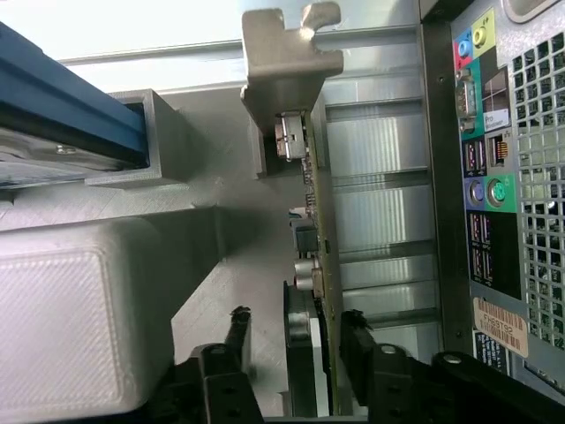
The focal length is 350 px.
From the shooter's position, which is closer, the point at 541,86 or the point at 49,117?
the point at 49,117

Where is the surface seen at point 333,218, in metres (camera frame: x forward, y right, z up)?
(0.194, 0.029, -0.001)

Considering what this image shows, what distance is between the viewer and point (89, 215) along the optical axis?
7.25 inches

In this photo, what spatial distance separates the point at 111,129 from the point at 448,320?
0.600 feet

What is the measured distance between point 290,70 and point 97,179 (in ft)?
0.366

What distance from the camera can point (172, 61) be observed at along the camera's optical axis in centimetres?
18.9

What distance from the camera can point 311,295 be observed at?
126mm

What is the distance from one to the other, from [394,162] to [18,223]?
0.206m

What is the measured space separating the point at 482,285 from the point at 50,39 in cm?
26.1

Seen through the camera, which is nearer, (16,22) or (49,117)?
(49,117)

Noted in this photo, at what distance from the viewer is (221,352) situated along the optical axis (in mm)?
104

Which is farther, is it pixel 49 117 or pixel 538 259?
pixel 538 259

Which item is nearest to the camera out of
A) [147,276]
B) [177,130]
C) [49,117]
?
[147,276]

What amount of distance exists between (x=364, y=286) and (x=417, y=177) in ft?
0.226

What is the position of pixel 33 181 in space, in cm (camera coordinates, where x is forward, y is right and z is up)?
(16.8, -12.1, 1.7)

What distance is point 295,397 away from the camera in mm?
118

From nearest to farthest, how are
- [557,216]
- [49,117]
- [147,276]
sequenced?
[147,276]
[49,117]
[557,216]

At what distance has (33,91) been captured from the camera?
3.19 inches

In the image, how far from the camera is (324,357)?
4.56 inches

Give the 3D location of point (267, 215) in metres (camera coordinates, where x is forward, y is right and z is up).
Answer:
(0.188, -0.008, 0.000)

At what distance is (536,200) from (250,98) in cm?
11.8

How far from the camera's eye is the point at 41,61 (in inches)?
3.33

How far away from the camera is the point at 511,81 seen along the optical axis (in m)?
0.137
